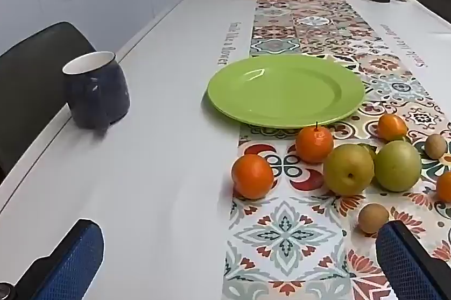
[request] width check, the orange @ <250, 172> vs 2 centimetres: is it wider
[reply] Yep
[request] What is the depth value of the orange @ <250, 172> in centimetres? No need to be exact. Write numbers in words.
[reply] Thirty centimetres
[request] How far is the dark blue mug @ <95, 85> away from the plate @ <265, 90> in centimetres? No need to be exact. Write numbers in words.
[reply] Twenty-four centimetres
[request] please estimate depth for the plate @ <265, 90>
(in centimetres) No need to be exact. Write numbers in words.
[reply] Forty-nine centimetres
